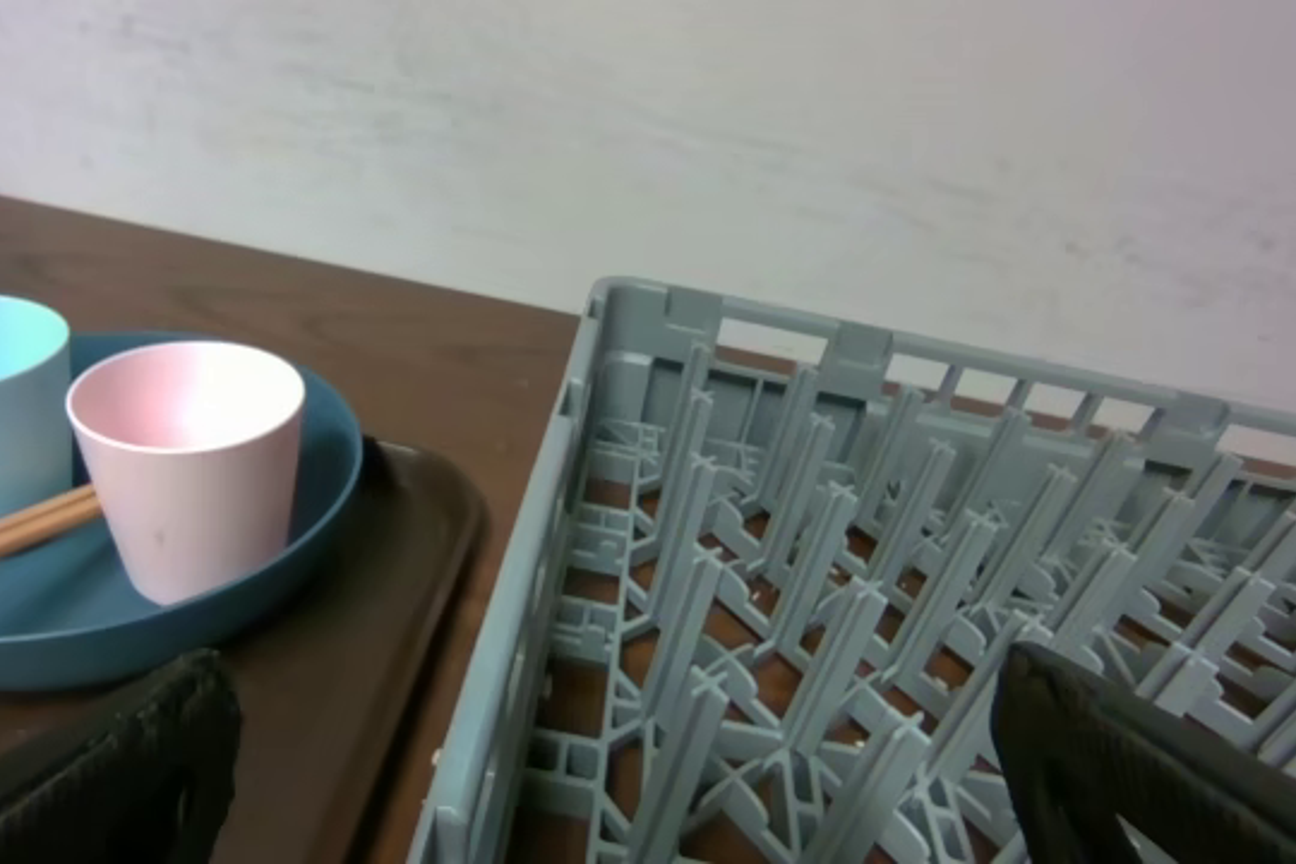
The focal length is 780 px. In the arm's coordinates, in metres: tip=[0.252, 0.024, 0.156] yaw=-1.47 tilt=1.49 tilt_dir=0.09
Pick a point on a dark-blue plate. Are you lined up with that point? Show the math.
Dark-blue plate: pixel (32, 649)
Where the gripper would land if it went straight down: below the picture
Offset right in the picture ≈ -0.149 m
Offset up in the picture ≈ 0.096 m
Picture right, in the arm's axes = (cos(yaw), sin(yaw)) = (cos(-1.47), sin(-1.47)) = (0.101, -0.995)
Picture up, in the arm's axes = (-sin(yaw), cos(yaw)) = (0.995, 0.101)
Move = offset right × picture right + offset up × picture up = -0.149 × (0.101, -0.995) + 0.096 × (0.995, 0.101) = (0.080, 0.158) m
Goal = tip + move = (0.252, 0.024) + (0.080, 0.158) = (0.332, 0.182) m
Length of the move = √(0.080² + 0.158²) = 0.177 m
Lined up (within 0.02 m)? 0.177 ≥ 0.02, so no
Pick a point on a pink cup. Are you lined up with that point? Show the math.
Pink cup: pixel (186, 406)
Where the gripper would land if it went straight down: below the picture
Offset right in the picture ≈ -0.152 m
Offset up in the picture ≈ 0.201 m
Picture right, in the arm's axes = (cos(yaw), sin(yaw)) = (cos(-1.47), sin(-1.47)) = (0.101, -0.995)
Picture up, in the arm's axes = (-sin(yaw), cos(yaw)) = (0.995, 0.101)
Move = offset right × picture right + offset up × picture up = -0.152 × (0.101, -0.995) + 0.201 × (0.995, 0.101) = (0.185, 0.172) m
Goal = tip + move = (0.252, 0.024) + (0.185, 0.172) = (0.437, 0.196) m
Length of the move = √(0.185² + 0.172²) = 0.253 m
Lined up (within 0.02 m)? 0.253 ≥ 0.02, so no
